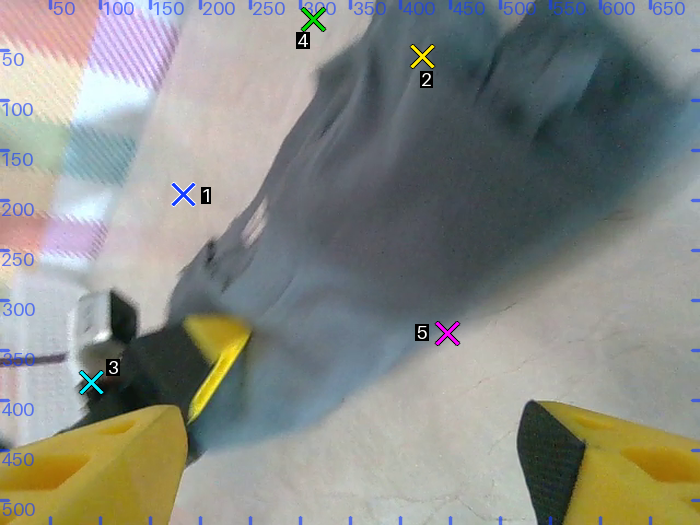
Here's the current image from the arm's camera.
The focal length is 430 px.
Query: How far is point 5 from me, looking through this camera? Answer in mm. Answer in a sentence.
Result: Seen from the camera, point 5 lies at a depth of 215 mm.
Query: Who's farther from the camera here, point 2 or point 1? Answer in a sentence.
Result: Of point 2 and point 1, the one with the larger depth is point 1.
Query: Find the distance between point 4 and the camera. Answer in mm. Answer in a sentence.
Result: Point 4 sits 306 mm from the camera.
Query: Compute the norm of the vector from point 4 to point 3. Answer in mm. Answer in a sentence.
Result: Point 4 and point 3 sit about 282 mm from each other.
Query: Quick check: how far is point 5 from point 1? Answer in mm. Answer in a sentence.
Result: The actual distance between point 5 and point 1 is close to 345 mm.
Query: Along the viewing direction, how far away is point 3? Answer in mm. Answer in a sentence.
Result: The camera depth at point 3 is 252 mm.
